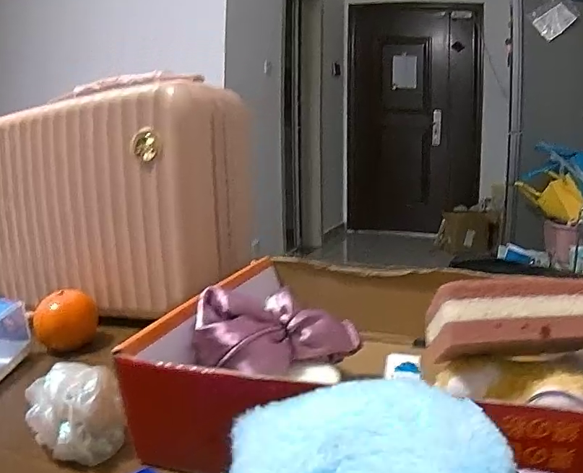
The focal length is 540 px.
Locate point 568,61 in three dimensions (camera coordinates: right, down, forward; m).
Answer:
(1.423, -1.019, 2.534)

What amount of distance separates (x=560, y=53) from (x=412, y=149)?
2.149 meters

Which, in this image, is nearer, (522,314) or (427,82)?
(522,314)

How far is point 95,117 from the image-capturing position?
0.491m

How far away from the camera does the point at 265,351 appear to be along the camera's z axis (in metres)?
0.318

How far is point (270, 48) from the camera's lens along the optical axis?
3279 millimetres

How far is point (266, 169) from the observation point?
338.8 centimetres

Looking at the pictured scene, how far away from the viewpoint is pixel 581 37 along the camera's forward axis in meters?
2.477

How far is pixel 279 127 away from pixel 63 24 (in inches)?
63.18

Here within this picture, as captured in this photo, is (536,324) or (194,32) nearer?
(536,324)

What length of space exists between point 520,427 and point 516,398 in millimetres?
52

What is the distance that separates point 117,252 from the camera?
20.07 inches

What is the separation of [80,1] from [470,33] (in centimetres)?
310.1

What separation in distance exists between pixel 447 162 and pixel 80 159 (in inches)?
172.50

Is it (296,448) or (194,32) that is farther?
(194,32)

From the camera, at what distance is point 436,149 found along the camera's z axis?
4574mm

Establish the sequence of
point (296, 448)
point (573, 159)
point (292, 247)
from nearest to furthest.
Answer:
1. point (296, 448)
2. point (573, 159)
3. point (292, 247)

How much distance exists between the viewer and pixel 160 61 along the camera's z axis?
9.315 feet

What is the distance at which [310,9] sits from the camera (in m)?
3.978

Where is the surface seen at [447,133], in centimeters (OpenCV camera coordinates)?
(131.7, -93.5, 451.2)

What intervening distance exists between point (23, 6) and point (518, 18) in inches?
120.78

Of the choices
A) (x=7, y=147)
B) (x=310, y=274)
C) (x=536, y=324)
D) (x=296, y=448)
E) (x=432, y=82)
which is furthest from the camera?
(x=432, y=82)

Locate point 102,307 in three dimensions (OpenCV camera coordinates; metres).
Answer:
(-0.197, 0.066, 0.530)
